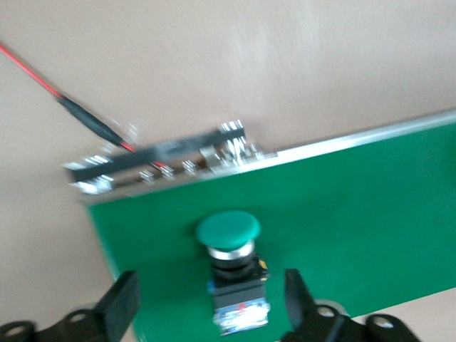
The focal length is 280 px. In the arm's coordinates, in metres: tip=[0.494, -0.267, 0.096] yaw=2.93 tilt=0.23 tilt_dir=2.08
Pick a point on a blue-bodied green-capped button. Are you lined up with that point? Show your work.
Blue-bodied green-capped button: at (225, 231)
Spot straight below the gripper: (209, 256)
Error right in the image ≈ 0.011 m
Error up in the image ≈ 0.019 m
Image right, in the arm's axes = (cos(yaw), sin(yaw)) = (cos(2.93), sin(2.93)) = (-0.978, 0.210)
Image up, in the arm's axes = (-sin(yaw), cos(yaw)) = (-0.210, -0.978)
Move = error right · image right + error up · image up = 0.011 · (-0.978, 0.210) + 0.019 · (-0.210, -0.978) = (-0.015, -0.016) m
Target = tip + move = (0.494, -0.267) + (-0.015, -0.016) = (0.479, -0.283) m
Distance to move = √((-0.015)² + (-0.016)²) = 0.022 m
Lined up (within 0.02 m)? 0.022 ≥ 0.02, so no
